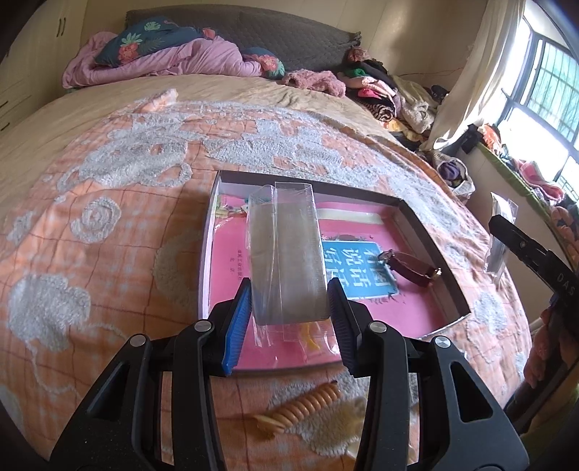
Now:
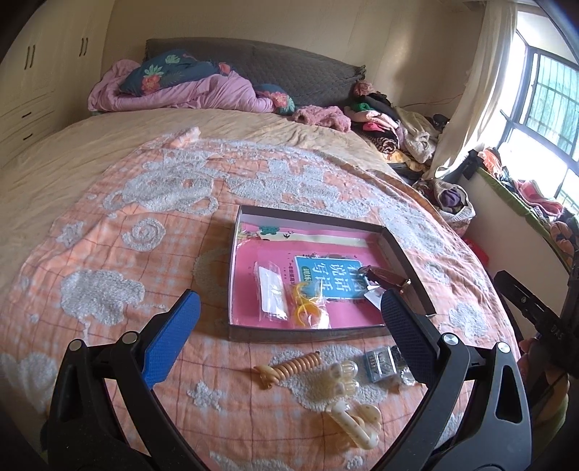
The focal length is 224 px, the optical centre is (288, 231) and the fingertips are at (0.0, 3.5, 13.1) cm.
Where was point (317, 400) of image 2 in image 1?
[336, 442]
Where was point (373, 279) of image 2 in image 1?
[396, 268]
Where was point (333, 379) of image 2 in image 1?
[357, 418]
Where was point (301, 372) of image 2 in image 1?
[314, 412]
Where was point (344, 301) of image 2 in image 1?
[365, 302]
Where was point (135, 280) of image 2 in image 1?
[80, 288]
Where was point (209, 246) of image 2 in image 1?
[176, 230]
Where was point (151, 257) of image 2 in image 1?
[102, 251]
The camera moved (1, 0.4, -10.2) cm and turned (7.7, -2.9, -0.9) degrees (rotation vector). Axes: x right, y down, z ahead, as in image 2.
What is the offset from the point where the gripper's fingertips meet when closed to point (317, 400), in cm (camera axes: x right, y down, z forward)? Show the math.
Same point in image 1: (336, 442)
Lens distortion: too large to triangulate
Depth ≈ 19.5 cm
Right of the camera ≈ 3.2 cm
Down from the camera ≈ 18.8 cm
From the fingertips = (right, down, depth) - fingertips = (3.2, 18.8, 19.5) - (0.0, 3.5, 13.1) = (3.2, 15.3, 6.4) cm
Is that point where the fingertips would close? no
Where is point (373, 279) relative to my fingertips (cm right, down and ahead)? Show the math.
Same point in image 1: (396, 268)
Lens distortion: too large to triangulate
Depth ≈ 34.4 cm
Right of the camera ≈ 13.9 cm
Down from the camera ≈ 8.0 cm
From the fingertips = (right, down, depth) - fingertips = (13.9, 8.0, 34.4) - (0.0, 3.5, 13.1) = (13.9, 4.5, 21.3) cm
Is that point where the fingertips would close? no
